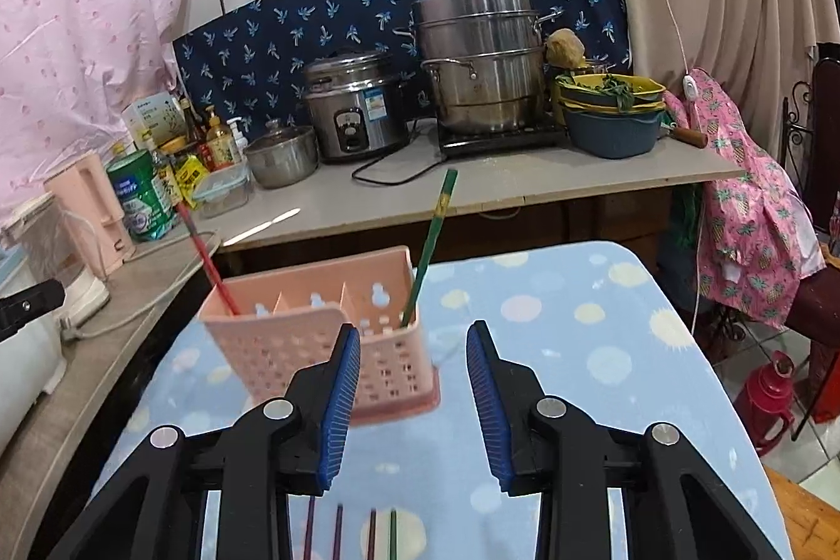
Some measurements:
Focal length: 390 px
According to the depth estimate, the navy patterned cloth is 107.8 centimeters from the camera.
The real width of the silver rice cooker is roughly 23.0 centimeters.
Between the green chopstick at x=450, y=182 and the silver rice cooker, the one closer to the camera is the green chopstick.
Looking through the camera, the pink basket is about 27.7 centimeters away.
